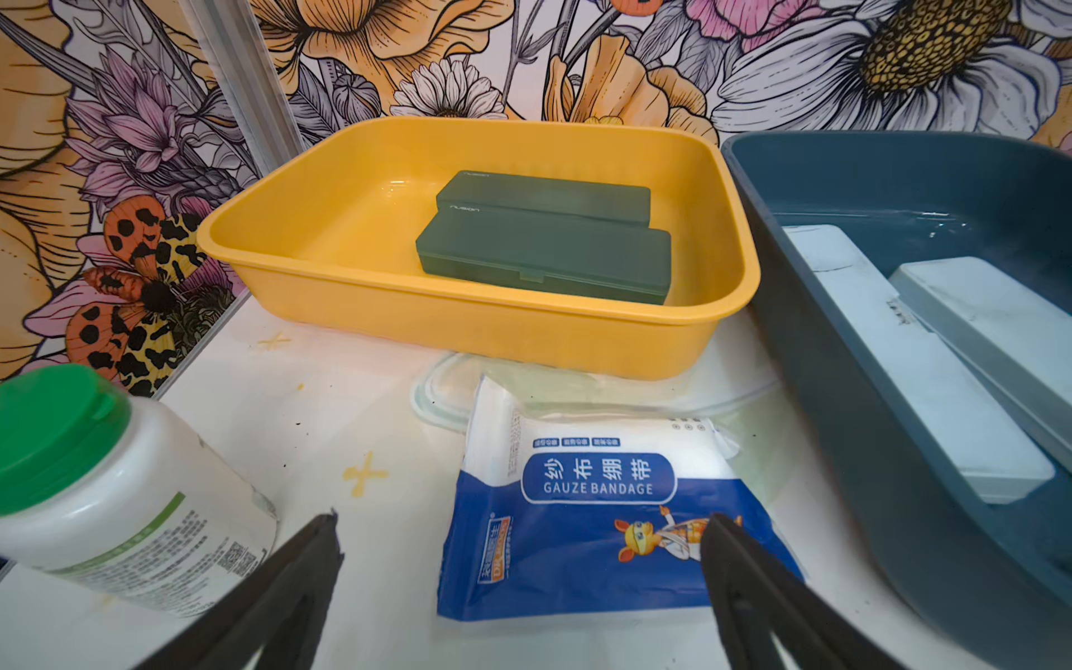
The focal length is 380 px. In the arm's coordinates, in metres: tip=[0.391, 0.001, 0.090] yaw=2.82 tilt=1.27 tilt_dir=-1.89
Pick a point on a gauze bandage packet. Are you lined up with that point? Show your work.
Gauze bandage packet: at (592, 504)
Where the gripper would land if lowered vertically: (529, 600)
Error right in the picture ≈ 0.026 m
Error up in the picture ≈ 0.027 m
Picture right, in the arm's axes = (cos(yaw), sin(yaw)) = (cos(2.82), sin(2.82)) = (-0.949, 0.316)
Picture up, in the arm's axes = (-sin(yaw), cos(yaw)) = (-0.316, -0.949)
Move = error right × picture right + error up × picture up = 0.026 × (-0.949, 0.316) + 0.027 × (-0.316, -0.949) = (-0.033, -0.017) m
Goal = tip + move = (0.391, 0.001) + (-0.033, -0.017) = (0.358, -0.016) m
Distance to move = √((-0.033)² + (-0.017)²) = 0.037 m
Lined up (within 0.02 m)? 0.037 ≥ 0.02, so no
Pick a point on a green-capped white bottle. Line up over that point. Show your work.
Green-capped white bottle: at (116, 493)
Where the gripper would land if lowered vertically: (529, 600)
Error right in the picture ≈ -0.123 m
Error up in the picture ≈ 0.015 m
Picture right, in the arm's axes = (cos(yaw), sin(yaw)) = (cos(2.82), sin(2.82)) = (-0.949, 0.316)
Picture up, in the arm's axes = (-sin(yaw), cos(yaw)) = (-0.316, -0.949)
Move = error right × picture right + error up × picture up = -0.123 × (-0.949, 0.316) + 0.015 × (-0.316, -0.949) = (0.112, -0.053) m
Goal = tip + move = (0.391, 0.001) + (0.112, -0.053) = (0.503, -0.052) m
Distance to move = √(0.112² + (-0.053)²) = 0.124 m
Already lined up (within 0.02 m)? 0.124 ≥ 0.02, so no
